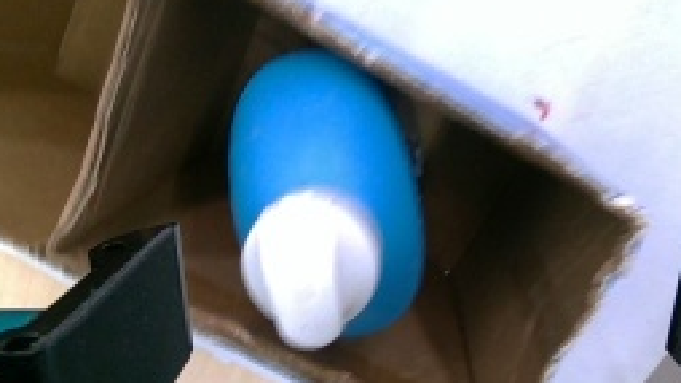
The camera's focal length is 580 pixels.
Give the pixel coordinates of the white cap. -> 312,271
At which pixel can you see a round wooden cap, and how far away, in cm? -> There isn't a round wooden cap in this view.
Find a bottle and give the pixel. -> 328,175
